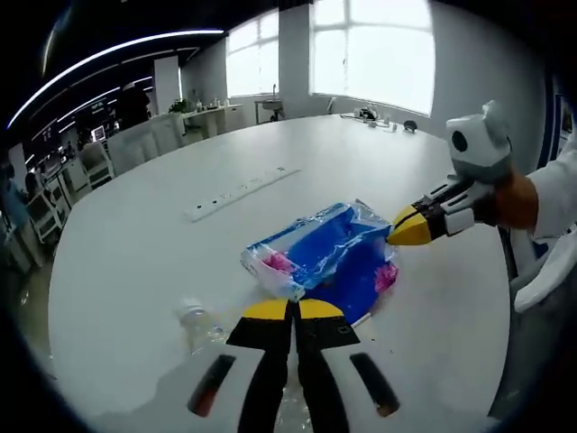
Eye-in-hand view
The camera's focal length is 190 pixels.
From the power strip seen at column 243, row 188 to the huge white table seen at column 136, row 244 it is 26.1 cm.
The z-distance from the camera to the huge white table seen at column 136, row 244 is 26.0 cm.
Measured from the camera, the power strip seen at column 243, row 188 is 40.9 cm away.
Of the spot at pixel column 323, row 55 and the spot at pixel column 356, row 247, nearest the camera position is the spot at pixel column 356, row 247.
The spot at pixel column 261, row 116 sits 299.3 cm from the camera.
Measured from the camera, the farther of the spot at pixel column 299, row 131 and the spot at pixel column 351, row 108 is the spot at pixel column 351, row 108.
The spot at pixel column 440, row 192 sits 16.8 cm from the camera.
